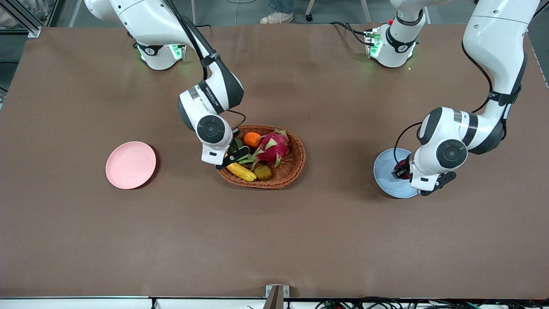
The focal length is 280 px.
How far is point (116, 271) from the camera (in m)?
0.99
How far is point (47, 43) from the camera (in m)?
1.35
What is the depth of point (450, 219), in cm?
103.8
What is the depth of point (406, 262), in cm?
98.8
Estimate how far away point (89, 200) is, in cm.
108.5
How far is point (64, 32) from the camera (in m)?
1.38
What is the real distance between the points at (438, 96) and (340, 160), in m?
0.53
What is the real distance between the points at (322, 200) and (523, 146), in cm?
84.7
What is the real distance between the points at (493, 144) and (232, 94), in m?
0.66
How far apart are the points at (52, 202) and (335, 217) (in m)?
1.08
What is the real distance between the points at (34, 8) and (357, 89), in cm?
261.9
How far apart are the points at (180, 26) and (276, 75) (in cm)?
64.0
